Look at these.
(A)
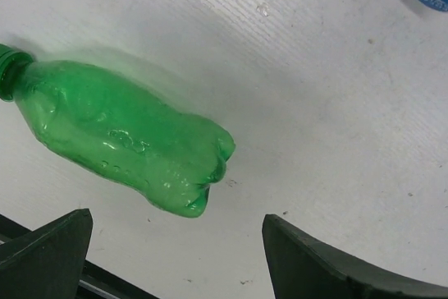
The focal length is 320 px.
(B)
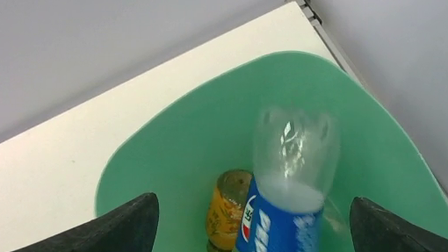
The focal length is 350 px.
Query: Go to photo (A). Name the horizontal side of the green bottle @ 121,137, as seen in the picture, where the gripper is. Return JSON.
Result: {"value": "right"}
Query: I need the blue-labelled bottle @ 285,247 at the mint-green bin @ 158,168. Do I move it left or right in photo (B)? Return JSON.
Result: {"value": "left"}
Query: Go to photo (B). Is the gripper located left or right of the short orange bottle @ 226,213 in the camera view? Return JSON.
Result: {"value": "right"}
